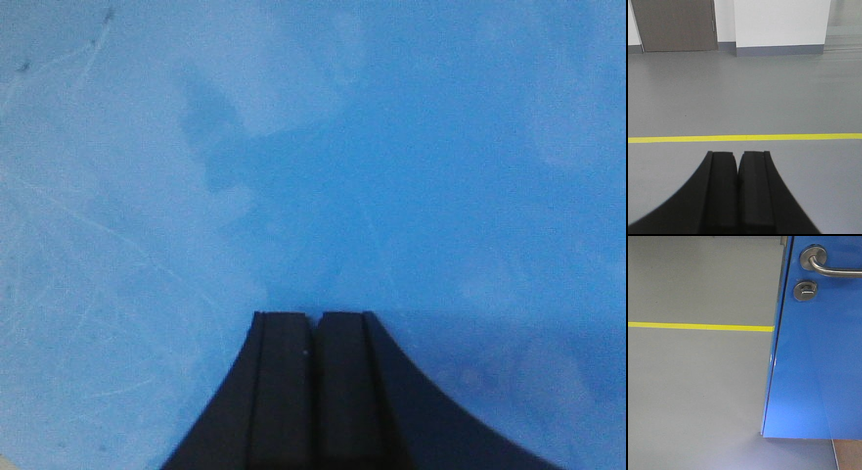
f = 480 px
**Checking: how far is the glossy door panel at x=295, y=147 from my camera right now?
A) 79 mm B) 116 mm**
B)

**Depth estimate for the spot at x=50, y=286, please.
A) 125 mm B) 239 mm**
A)

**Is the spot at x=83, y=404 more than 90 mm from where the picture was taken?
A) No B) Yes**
B)

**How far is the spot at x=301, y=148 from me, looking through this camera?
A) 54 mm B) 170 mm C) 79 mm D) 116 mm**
D)

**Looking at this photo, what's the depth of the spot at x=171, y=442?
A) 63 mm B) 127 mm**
B)

